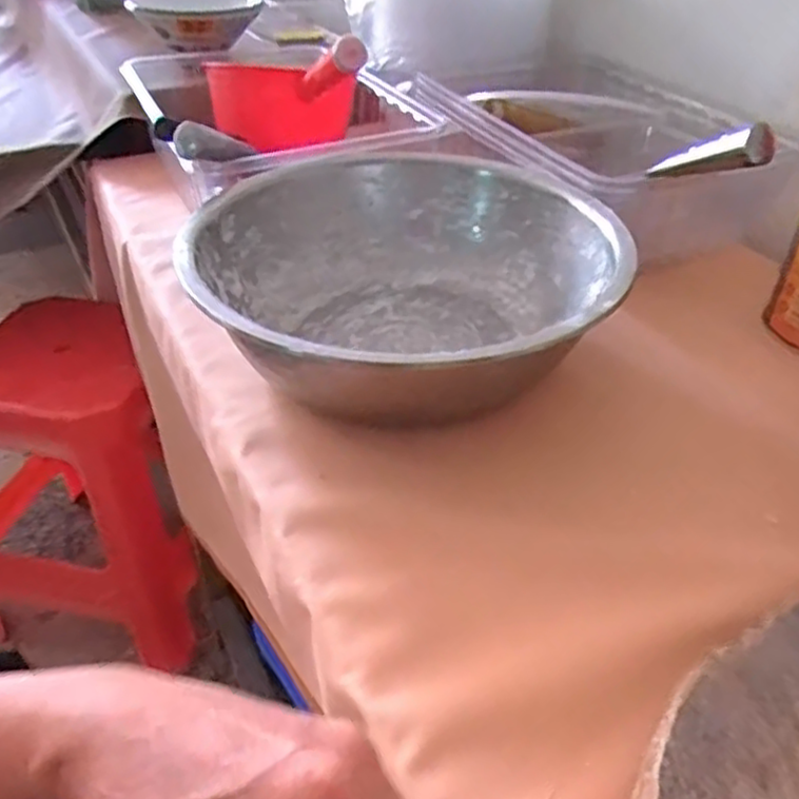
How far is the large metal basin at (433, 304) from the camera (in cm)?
60.7
